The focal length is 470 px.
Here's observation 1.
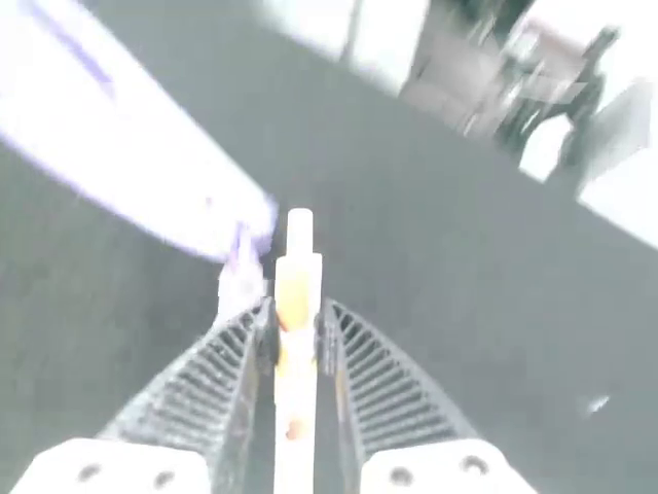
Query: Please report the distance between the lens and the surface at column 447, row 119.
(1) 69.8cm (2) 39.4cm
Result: (2) 39.4cm
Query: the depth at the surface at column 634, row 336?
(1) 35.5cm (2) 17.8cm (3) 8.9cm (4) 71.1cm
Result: (1) 35.5cm
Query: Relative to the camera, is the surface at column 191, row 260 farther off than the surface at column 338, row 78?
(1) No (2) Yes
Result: (1) No
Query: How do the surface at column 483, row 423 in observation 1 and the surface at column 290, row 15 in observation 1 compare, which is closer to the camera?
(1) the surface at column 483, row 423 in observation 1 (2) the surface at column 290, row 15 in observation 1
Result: (1) the surface at column 483, row 423 in observation 1
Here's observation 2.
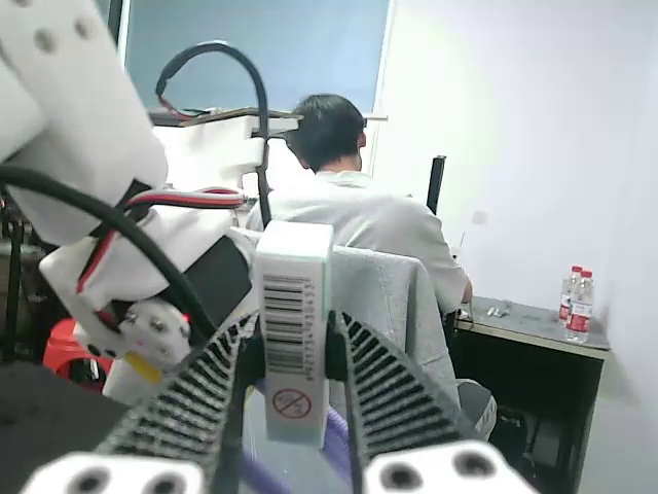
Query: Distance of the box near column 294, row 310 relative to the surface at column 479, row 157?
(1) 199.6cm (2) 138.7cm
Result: (1) 199.6cm
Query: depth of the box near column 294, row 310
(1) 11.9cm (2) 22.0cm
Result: (1) 11.9cm
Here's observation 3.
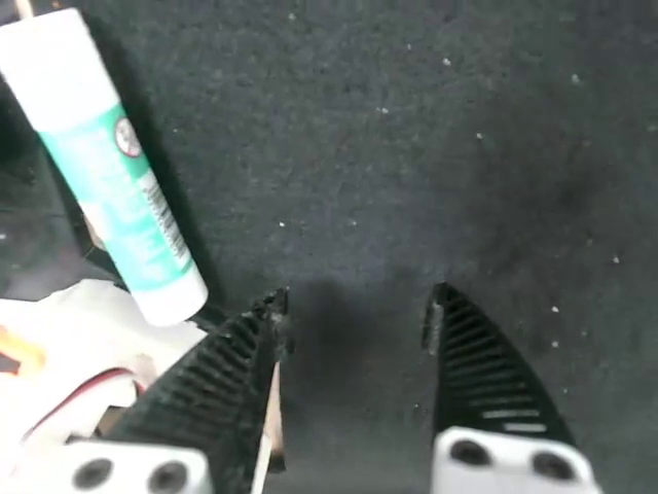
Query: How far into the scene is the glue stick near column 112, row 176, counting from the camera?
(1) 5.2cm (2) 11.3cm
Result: (2) 11.3cm
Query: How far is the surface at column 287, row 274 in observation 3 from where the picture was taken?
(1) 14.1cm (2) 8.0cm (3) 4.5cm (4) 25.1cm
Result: (1) 14.1cm
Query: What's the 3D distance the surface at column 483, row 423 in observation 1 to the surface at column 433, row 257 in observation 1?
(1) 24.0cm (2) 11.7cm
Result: (2) 11.7cm
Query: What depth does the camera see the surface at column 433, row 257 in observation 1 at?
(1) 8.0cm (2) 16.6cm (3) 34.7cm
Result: (3) 34.7cm
